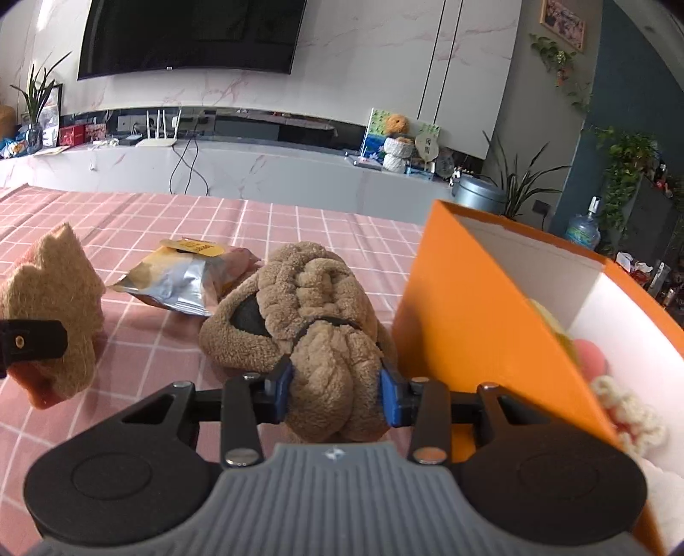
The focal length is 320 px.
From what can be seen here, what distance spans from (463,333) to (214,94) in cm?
171.3

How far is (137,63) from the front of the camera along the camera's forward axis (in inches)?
42.24

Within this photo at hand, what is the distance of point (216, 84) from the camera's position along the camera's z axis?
1.31 meters

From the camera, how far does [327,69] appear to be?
1334 millimetres

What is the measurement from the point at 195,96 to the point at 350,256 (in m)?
1.56

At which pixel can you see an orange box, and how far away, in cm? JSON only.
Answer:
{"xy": [483, 325], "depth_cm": 13.1}

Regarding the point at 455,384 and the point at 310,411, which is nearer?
the point at 310,411

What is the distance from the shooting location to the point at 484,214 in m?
0.21

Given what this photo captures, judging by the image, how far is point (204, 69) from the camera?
1.25 m

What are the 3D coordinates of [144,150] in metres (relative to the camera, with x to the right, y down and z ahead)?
(-0.914, -0.665, 1.215)

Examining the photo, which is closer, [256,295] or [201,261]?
[256,295]

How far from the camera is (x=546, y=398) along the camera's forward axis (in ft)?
0.28

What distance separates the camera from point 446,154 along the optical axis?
5.227 feet

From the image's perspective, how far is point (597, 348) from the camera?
0.730ft

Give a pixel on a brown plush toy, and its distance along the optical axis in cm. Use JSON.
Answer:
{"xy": [316, 317], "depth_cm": 14.4}

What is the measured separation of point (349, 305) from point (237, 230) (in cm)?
26.3

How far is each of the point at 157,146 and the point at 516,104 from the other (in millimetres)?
2017

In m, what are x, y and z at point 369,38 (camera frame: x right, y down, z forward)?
(0.171, -1.281, 1.251)
